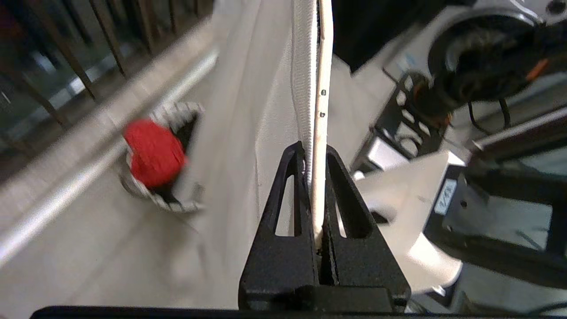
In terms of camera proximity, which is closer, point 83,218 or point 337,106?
point 83,218

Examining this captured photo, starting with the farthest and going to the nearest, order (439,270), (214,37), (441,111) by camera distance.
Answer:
(214,37) > (441,111) > (439,270)

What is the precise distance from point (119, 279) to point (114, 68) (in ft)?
2.426

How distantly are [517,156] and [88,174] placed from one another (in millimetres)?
2124

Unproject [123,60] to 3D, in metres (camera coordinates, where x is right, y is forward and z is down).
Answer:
(-0.549, 0.980, -0.349)

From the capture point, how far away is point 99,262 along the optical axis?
1029 mm

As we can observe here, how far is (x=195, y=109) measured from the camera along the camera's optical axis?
100.1 cm

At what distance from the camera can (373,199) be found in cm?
41.9

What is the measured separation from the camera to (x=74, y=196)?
104.1 cm

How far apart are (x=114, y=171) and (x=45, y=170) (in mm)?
283

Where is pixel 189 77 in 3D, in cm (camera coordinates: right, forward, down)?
(-39.2, 118.7, -35.0)

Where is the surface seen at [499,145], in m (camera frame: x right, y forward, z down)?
(1.252, 1.667, -0.099)

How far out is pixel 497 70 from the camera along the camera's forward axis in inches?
18.99

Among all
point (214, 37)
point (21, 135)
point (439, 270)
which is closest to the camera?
point (439, 270)

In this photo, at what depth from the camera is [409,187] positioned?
0.360m

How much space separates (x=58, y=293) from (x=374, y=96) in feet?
5.520

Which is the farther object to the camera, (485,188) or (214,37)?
(214,37)

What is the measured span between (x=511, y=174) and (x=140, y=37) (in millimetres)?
1118

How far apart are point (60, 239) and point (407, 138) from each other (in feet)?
3.932

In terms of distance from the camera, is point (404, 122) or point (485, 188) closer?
point (485, 188)

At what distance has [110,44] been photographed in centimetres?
84.9

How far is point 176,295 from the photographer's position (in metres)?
1.044

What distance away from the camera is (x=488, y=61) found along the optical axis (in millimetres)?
495
